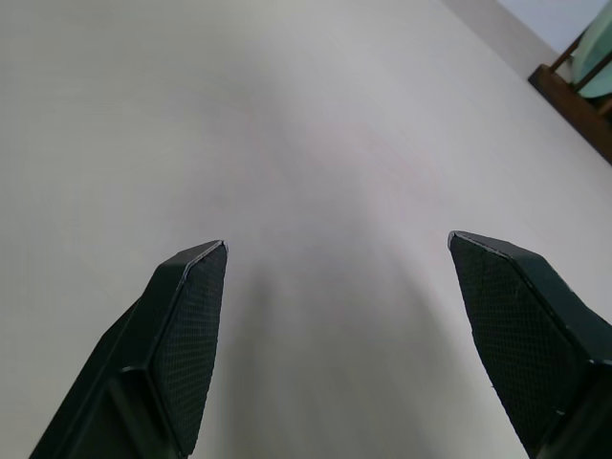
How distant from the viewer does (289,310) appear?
0.135 m

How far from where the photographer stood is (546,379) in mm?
63

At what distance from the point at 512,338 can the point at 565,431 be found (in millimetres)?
17

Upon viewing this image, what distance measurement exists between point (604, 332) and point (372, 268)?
0.103m

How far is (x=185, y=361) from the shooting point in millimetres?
68

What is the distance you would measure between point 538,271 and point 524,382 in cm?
2.1

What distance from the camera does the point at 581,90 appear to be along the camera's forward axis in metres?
0.384

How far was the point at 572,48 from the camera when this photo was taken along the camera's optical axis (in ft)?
1.320

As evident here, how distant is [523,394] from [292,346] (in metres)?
0.073

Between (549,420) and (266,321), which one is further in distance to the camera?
(266,321)

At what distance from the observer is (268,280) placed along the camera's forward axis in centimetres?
13.9

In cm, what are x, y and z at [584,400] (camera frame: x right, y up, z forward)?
(4.3, -2.6, 5.7)

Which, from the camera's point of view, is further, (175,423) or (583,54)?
(583,54)

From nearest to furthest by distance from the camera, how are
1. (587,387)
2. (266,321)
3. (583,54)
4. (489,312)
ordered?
(587,387) → (489,312) → (266,321) → (583,54)

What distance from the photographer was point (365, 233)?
170 millimetres

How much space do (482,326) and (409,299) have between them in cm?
6.9

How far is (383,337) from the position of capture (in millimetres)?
139

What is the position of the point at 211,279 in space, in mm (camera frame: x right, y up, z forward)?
(-21, -12, 87)

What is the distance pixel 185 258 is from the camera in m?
0.080

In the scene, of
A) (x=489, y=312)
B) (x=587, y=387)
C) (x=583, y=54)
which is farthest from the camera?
(x=583, y=54)

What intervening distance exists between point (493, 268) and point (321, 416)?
0.069 metres

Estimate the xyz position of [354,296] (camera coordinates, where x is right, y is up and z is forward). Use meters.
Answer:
(0.021, -0.027, 0.148)

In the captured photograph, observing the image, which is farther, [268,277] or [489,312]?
[268,277]
